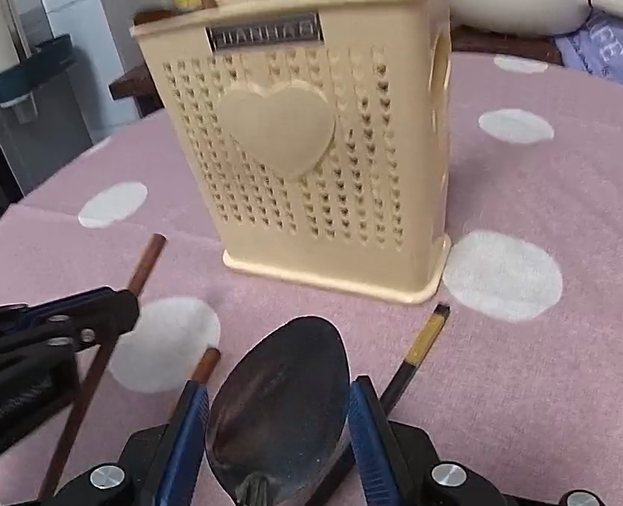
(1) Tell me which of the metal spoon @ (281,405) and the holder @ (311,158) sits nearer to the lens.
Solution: the metal spoon
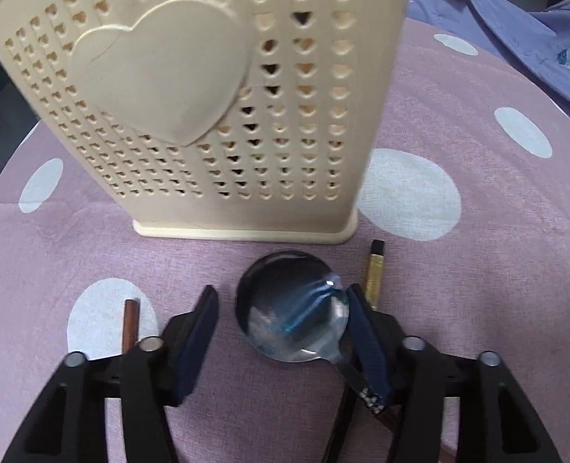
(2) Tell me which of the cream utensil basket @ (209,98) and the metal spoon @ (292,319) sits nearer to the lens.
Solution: the cream utensil basket
